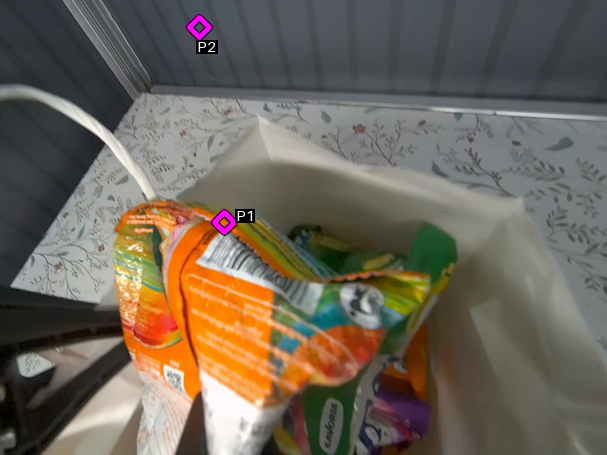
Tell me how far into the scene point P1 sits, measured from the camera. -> 91 mm
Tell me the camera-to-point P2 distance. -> 539 mm
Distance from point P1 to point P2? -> 579 mm
